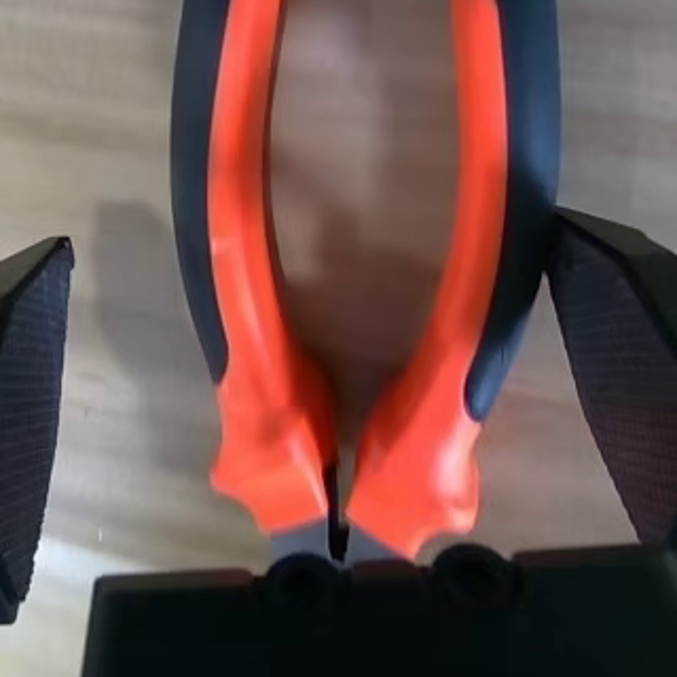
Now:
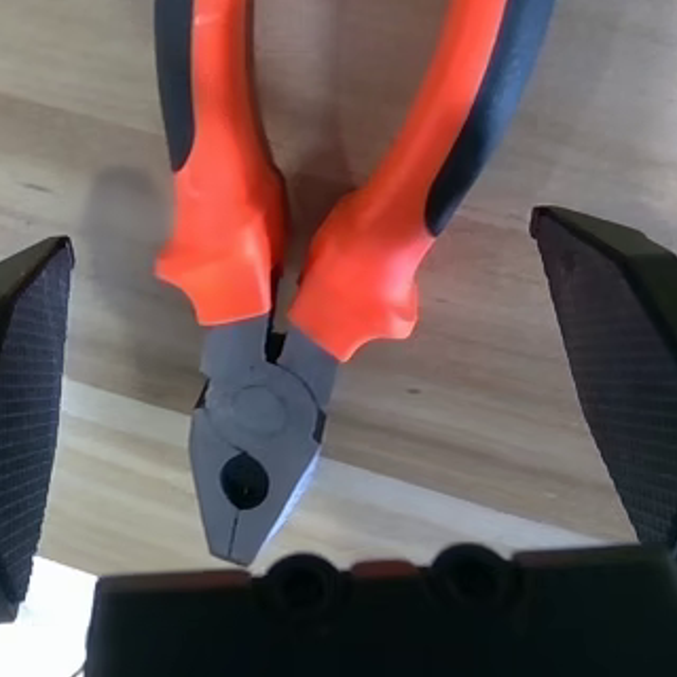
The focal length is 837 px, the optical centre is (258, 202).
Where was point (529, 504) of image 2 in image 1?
out of view
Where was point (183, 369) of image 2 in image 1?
[245, 551]
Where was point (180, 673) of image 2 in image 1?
on the gripper
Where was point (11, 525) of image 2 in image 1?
on the gripper
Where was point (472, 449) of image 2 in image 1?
hidden
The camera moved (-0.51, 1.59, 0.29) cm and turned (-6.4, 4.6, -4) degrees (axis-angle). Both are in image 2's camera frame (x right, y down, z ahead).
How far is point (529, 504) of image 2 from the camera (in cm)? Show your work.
Same point in image 1: out of view, so can't triangulate
Estimated depth ≈ 16.0 cm
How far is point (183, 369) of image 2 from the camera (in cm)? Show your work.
Same point in image 1: (245, 551)
Lens distortion: small
Without the rotation = (245, 551) rotated by (6.4, -4.6, 4) degrees = (159, 443)
Parallax in y = 443 − 369 = 74 px
Pixels from centre = 443 − 202 = 241 px
Depth = (focal length × move down − pixels from centre × move ahead) ÷ parallax = (837 × 1.59 − 241 × 0.29) ÷ 74 = (1330.83 − 69.89) ÷ 74 = 1260.94 ÷ 74 = 17.0 cm
